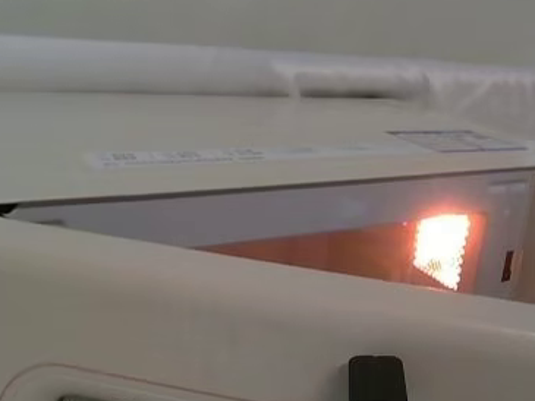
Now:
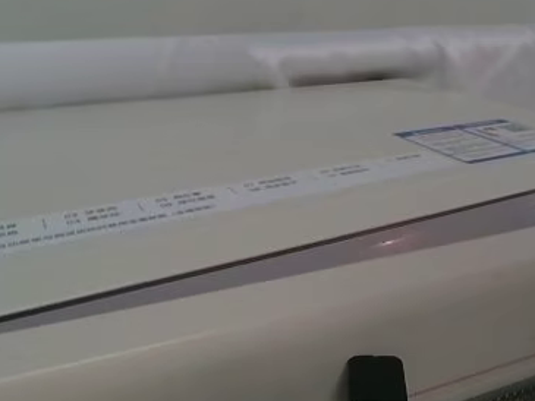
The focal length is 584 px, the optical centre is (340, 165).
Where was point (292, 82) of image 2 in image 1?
[302, 93]
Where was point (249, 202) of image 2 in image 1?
[288, 157]
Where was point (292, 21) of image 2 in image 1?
[302, 45]
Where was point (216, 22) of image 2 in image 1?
[240, 40]
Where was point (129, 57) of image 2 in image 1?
[178, 60]
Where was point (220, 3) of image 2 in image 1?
[245, 25]
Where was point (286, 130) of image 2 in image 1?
[304, 122]
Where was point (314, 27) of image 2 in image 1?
[320, 52]
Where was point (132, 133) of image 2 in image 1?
[188, 114]
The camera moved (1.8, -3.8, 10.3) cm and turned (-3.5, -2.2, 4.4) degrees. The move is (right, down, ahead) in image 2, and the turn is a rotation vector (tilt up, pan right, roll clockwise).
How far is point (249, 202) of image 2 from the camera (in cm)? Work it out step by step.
In image 1: (288, 157)
Lens distortion: small
With the camera's turn undone = (288, 157) rotated by (3.5, 2.2, -4.4) degrees = (309, 125)
Parallax in y = 125 - 202 = -77 px
Pixels from centre = 125 - 165 = -40 px
Depth = (focal length × move down - pixels from centre × move ahead) / parallax = (584 × (-3.8) - (-40) × 10.3) / (-77) = (-2219.2 - (-412)) / (-77) = -1807.2 / (-77) = 23.5 cm
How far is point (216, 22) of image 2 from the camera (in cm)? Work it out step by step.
In image 1: (240, 40)
Lens distortion: small
With the camera's turn undone = (240, 40) rotated by (3.5, 2.2, -4.4) degrees = (251, 10)
Parallax in x = 251 - 216 = 35 px
Pixels from centre = 251 - 340 = -89 px
Depth = (focal length × move right - pixels from centre × move ahead) / parallax = (584 × 1.8 - (-89) × 10.3) / 35 = (1051.2 - (-916.7)) / 35 = 1967.9 / 35 = 56.2 cm
